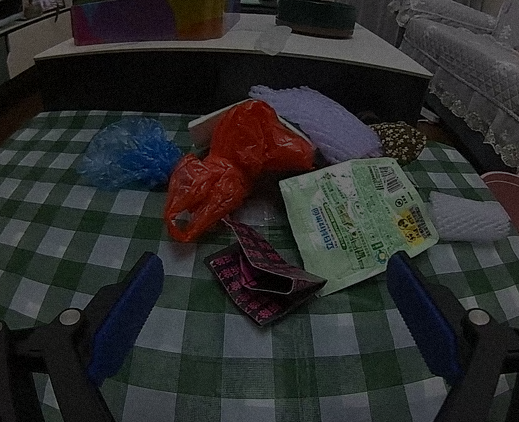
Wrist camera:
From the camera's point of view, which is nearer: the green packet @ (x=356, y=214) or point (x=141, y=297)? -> Point (x=141, y=297) is closer.
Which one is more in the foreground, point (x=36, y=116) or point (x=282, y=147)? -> I'd say point (x=282, y=147).
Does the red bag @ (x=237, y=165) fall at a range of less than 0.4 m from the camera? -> yes
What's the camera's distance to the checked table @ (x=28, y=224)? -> Roughly 0.236 m.
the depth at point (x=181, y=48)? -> It's about 0.330 m away.
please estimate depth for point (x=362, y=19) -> Maybe 1.782 m.
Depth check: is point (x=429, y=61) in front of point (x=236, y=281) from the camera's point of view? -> no
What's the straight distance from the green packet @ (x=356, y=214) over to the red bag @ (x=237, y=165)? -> Just about 0.105 m.
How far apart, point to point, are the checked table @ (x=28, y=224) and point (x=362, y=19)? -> Somewhere around 2.280 m.
